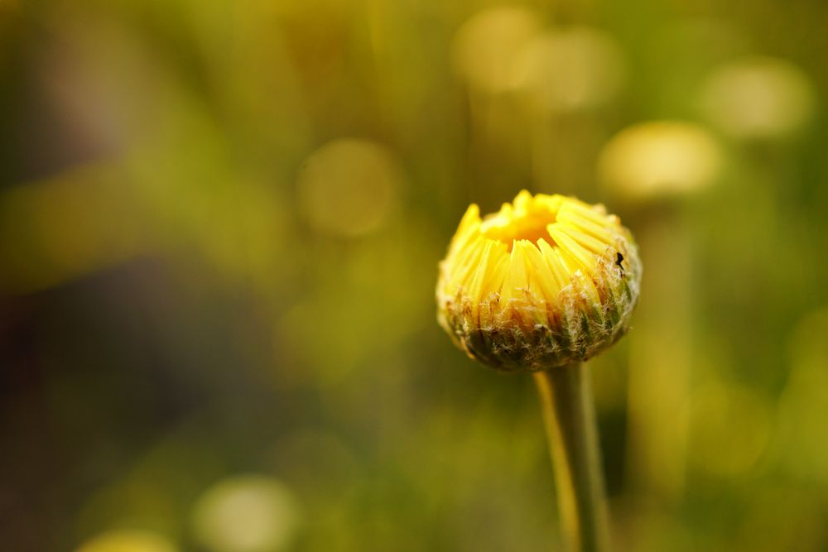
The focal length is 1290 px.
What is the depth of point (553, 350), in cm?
7.4
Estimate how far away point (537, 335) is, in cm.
7.4
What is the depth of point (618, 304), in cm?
7.5
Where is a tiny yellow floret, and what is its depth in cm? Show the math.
Pixel: (537, 283)
Edge pixels: (438, 306), (638, 260)
Size in pixels = √((638 - 438)² + (306 - 260)²) = 205 px
True size ≈ 1.2 cm
Distance = focal length · true size / size in pixels = 1290 · 1.2 / 205 = 7.6 cm
